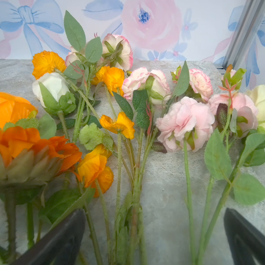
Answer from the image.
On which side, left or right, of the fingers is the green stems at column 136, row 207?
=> left
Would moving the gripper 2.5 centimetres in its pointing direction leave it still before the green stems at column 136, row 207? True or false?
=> true
